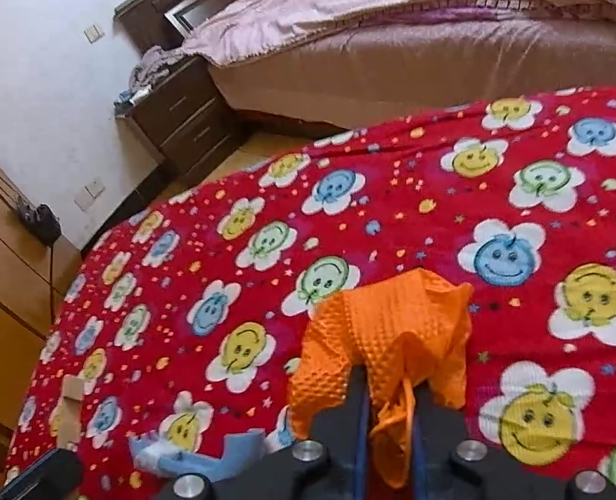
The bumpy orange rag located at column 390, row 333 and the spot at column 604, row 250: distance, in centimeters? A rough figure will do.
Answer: 10 centimeters.
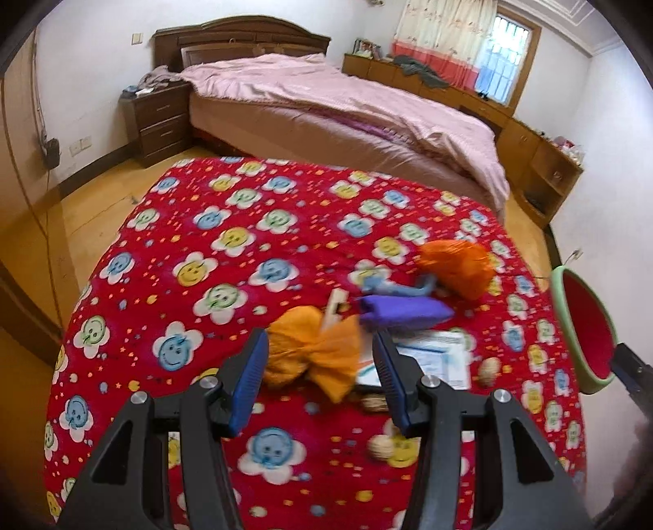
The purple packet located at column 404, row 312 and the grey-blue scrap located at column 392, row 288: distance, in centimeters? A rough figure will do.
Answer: 5 centimeters.
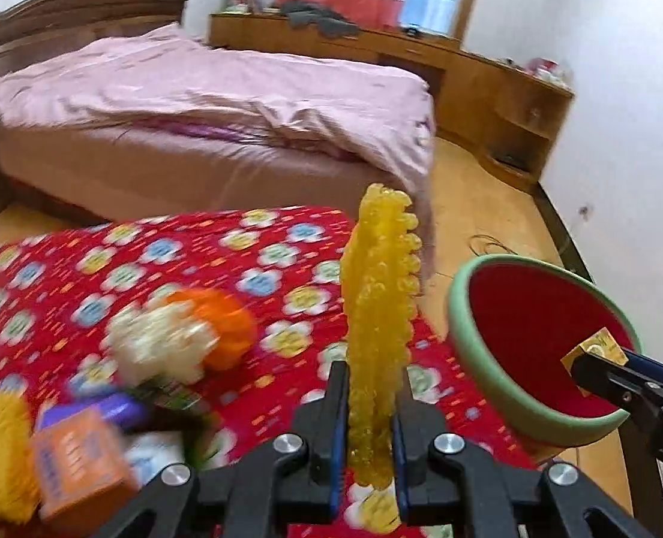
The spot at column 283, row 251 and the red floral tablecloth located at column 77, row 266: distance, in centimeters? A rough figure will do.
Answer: 23 centimeters.
